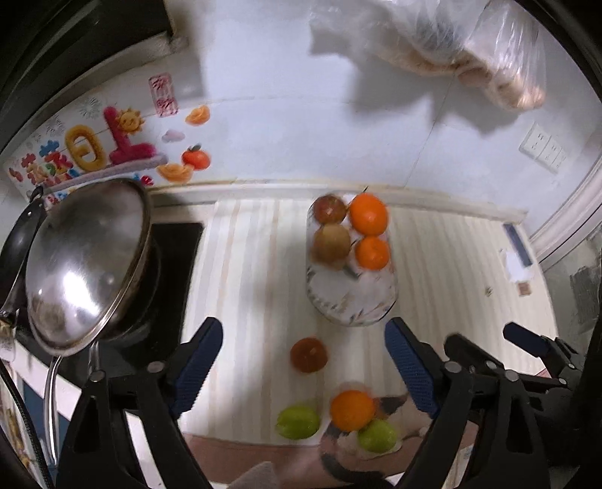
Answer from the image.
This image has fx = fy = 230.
what is distance of the black hob @ (177, 271) to the camera
No need to be exact. Say it as you would aloud. Answer: Thirty-nine centimetres.
At what distance from the camera does the striped bench @ (248, 286) appear? No need to be exact. Say it as you would aloud. Answer: Thirty-nine centimetres.
I need the actual distance from the black hob @ (177, 271) to the striped bench @ (248, 286), not the on-screen one. No need to be exact. Say it as you would aloud. Answer: Fifteen centimetres.
How far off is the tiled wall @ (301, 124) from whoever took this picture? No need to be exact. Say it as you would aloud. Answer: Thirty-four centimetres.
Find the distance between the spot at (346, 152) and the camera. No need to be exact. Say it as you would aloud. Answer: Forty centimetres.
So is the spot at (233, 69) further from the camera than 10 centimetres, would you say? Answer: Yes.
